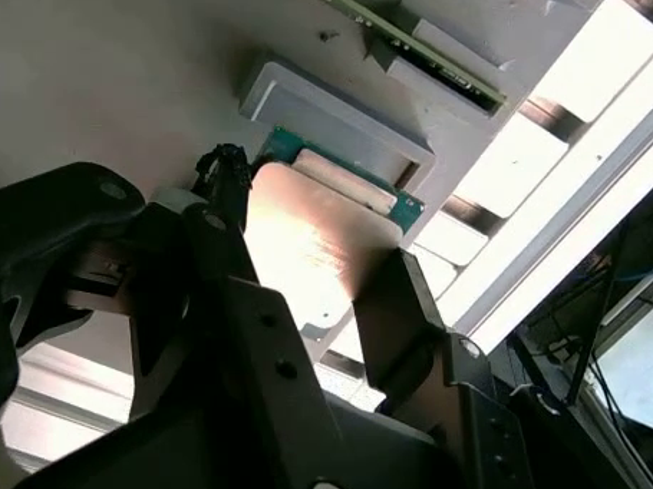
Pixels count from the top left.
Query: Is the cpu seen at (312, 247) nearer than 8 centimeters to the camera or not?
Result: no
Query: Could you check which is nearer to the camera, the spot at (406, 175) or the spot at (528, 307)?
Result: the spot at (406, 175)
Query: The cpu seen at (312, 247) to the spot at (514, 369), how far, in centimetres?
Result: ~112.9 centimeters
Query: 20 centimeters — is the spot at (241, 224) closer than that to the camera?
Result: yes
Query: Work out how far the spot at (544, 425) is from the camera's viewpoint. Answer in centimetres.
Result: ~11.0 centimeters
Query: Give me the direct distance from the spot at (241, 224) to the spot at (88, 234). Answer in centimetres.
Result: ~3.5 centimeters
